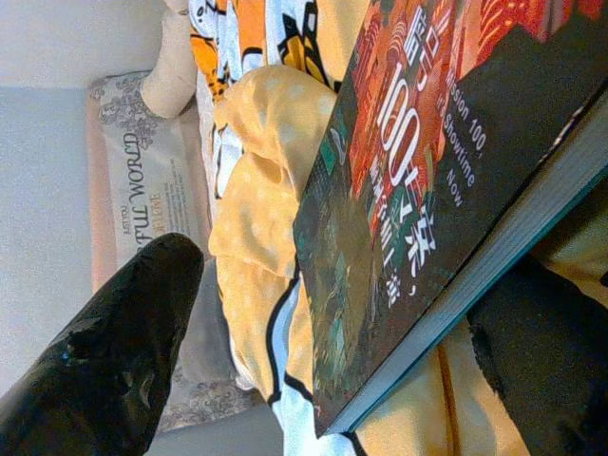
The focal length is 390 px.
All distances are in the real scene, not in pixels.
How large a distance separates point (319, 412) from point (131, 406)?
122 millimetres

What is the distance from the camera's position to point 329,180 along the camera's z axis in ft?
0.598

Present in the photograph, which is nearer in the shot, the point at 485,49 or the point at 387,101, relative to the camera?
the point at 485,49

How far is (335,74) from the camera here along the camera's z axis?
191 mm

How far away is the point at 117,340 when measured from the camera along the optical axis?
0.205 ft

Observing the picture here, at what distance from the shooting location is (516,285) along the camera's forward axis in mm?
72

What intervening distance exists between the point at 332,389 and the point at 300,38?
188mm

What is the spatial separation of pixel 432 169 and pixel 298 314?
174 mm

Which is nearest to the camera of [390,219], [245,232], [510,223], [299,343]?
[510,223]

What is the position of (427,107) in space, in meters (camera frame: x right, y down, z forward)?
(0.028, -0.027, 0.086)

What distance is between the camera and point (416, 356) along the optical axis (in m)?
0.094

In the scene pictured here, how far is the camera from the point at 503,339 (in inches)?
2.91

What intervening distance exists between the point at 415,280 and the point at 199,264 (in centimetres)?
5.3

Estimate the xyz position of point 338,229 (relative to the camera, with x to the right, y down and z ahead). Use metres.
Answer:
(0.014, 0.002, 0.158)

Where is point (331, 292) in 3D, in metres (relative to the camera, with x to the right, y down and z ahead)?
(0.011, 0.026, 0.152)

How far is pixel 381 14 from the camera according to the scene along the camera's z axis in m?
0.131

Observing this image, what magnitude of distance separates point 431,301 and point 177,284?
0.054 metres

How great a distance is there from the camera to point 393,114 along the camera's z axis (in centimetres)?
10.6

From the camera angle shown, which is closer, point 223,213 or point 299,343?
point 299,343

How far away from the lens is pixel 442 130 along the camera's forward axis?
0.078 m

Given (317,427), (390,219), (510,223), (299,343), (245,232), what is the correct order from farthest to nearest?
(245,232) → (299,343) → (317,427) → (390,219) → (510,223)

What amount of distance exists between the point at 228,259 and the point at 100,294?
26.1 cm

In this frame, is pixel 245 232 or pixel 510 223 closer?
pixel 510 223
